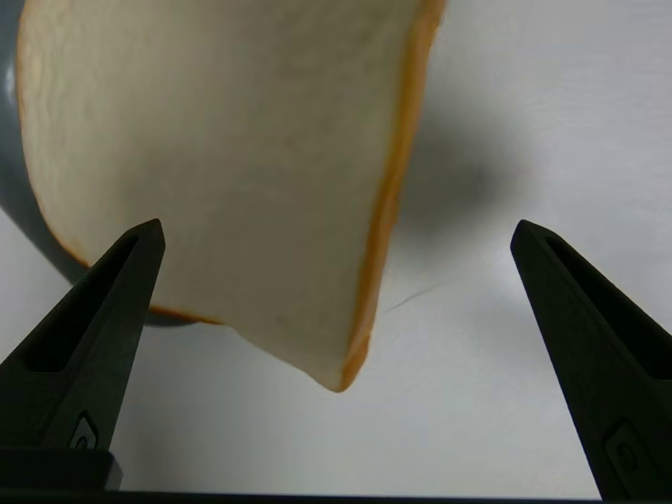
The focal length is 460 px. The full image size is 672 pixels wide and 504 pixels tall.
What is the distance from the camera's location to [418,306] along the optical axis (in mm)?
178

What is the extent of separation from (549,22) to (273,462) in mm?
209

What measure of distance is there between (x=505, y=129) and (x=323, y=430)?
5.72 inches

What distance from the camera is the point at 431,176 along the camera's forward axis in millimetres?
161

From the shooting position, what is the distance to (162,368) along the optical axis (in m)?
0.21

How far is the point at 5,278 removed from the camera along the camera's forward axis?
0.20m

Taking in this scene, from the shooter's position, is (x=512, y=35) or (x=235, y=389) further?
(x=235, y=389)

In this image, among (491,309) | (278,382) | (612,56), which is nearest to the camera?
(612,56)

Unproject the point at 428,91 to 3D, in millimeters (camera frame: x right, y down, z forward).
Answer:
(30, -52, 151)

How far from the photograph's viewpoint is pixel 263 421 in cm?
20.9

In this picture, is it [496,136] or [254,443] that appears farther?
[254,443]

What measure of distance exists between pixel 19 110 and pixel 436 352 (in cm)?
17.7

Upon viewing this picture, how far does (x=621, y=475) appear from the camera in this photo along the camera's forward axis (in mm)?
78

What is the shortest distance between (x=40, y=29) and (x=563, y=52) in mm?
162

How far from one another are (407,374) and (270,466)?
87 mm

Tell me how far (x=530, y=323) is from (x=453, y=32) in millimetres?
105

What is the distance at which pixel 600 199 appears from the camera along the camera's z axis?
0.16 meters

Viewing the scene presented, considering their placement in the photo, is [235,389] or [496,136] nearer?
[496,136]

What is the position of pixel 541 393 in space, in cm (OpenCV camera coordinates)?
(8.0, 5.5, 18.3)

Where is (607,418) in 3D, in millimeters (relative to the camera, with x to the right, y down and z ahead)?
(47, 29, 82)

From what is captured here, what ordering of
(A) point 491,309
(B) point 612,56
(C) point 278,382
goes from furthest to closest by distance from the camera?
(C) point 278,382 > (A) point 491,309 > (B) point 612,56

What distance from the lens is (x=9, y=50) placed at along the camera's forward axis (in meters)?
0.14

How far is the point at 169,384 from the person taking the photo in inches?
8.29
